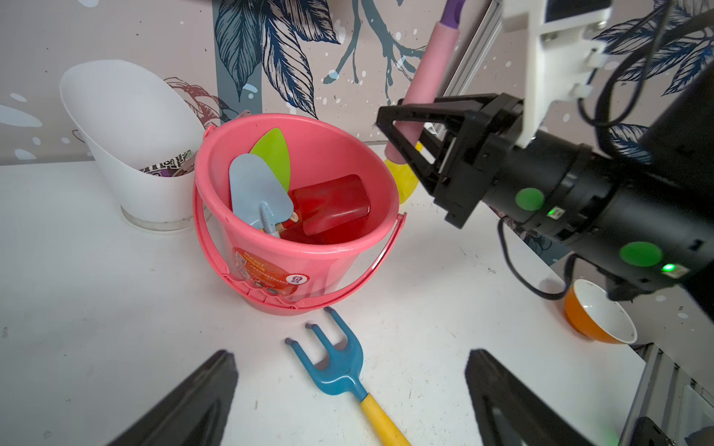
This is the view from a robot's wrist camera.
the red shovel at [331, 209] sideways correction (centimeters; count left as positive) = 2.7
forward gap from the jaw tips along the gripper's axis to the red shovel at [331, 209] (centimeters) = 23.4
